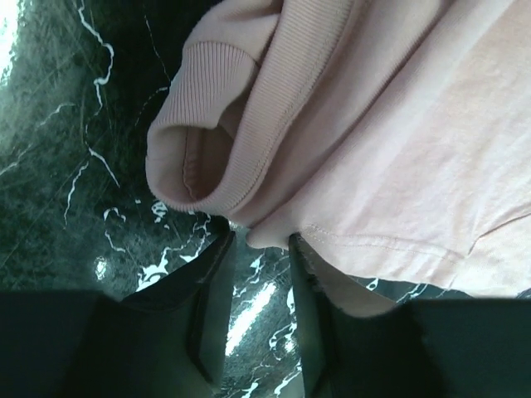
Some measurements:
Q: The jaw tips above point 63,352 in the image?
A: yes
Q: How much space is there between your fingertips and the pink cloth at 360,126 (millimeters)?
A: approx 68 millimeters
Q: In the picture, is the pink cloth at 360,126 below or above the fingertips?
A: above
